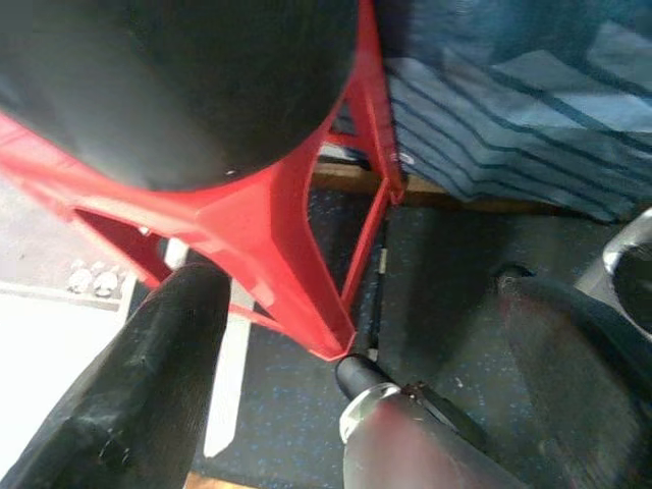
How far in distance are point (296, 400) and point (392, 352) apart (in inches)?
6.57

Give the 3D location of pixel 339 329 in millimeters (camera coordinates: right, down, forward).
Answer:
(13, 103, 502)

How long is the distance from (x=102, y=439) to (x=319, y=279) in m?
0.324

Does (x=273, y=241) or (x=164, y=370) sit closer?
(x=164, y=370)

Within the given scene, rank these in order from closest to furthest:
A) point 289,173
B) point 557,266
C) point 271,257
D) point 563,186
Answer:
point 289,173, point 271,257, point 563,186, point 557,266

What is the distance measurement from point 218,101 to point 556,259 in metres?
0.637

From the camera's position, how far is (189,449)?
0.230ft

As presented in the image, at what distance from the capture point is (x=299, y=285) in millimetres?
343

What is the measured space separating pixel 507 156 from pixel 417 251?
0.766 ft

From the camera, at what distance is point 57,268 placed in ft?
2.346

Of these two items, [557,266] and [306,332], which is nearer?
[306,332]

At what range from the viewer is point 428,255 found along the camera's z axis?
68.0 cm

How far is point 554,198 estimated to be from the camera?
0.572 meters

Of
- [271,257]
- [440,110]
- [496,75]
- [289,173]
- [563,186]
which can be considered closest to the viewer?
[289,173]

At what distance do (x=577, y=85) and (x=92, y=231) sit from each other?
44.9 centimetres

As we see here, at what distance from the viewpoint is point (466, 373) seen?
0.627 meters

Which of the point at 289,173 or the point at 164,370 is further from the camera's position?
the point at 289,173

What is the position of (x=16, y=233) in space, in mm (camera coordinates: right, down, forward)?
(-550, -18, 730)

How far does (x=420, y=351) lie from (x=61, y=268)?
0.620 meters

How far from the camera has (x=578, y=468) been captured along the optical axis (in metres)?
0.071

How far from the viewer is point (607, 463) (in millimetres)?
65

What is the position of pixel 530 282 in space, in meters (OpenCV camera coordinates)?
(0.044, 0.009, 0.091)

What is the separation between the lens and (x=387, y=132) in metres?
0.527
